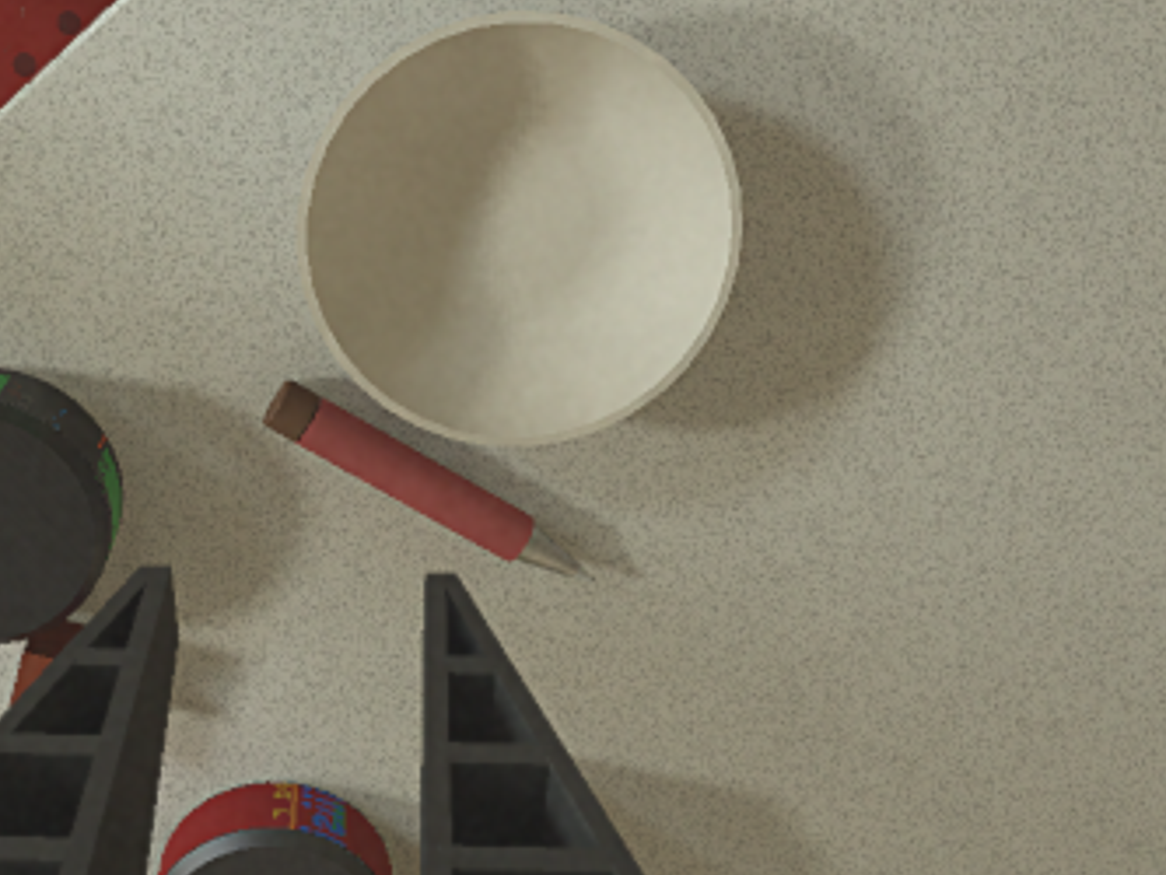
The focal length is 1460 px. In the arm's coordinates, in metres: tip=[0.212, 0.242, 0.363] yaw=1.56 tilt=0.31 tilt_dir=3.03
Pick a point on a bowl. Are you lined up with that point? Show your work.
Bowl: at (519, 229)
Going straight down, the gripper lands at: (344, 117)
Error right in the image ≈ 0.054 m
Error up in the image ≈ -0.038 m
Image right, in the arm's axes = (cos(yaw), sin(yaw)) = (cos(1.56), sin(1.56)) = (0.011, 1.000)
Image up, in the arm's axes = (-sin(yaw), cos(yaw)) = (-1.000, 0.011)
Move = error right * image right + error up * image up = 0.054 * (0.011, 1.000) + (-0.038) * (-1.000, 0.011) = (0.039, 0.054) m
New position = tip + move = (0.212, 0.242) + (0.039, 0.054) = (0.251, 0.296) m
Length of the move = sqrt(0.039^2 + 0.054^2) = 0.067 m
Lined up (within 0.02 m)? 0.067 >= 0.02, so no
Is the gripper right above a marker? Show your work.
Marker: at (414, 481)
Going straight down, the gripper lands at: (344, 117)
Error right in the image ≈ 0.023 m
Error up in the image ≈ -0.118 m
Image right, in the arm's axes = (cos(yaw), sin(yaw)) = (cos(1.56), sin(1.56)) = (0.011, 1.000)
Image up, in the arm's axes = (-sin(yaw), cos(yaw)) = (-1.000, 0.011)
Move = error right * image right + error up * image up = 0.023 * (0.011, 1.000) + (-0.118) * (-1.000, 0.011) = (0.118, 0.022) m
New position = tip + move = (0.212, 0.242) + (0.118, 0.022) = (0.330, 0.264) m
Length of the move = sqrt(0.118^2 + 0.022^2) = 0.120 m
Lined up (within 0.02 m)? 0.120 >= 0.02, so no
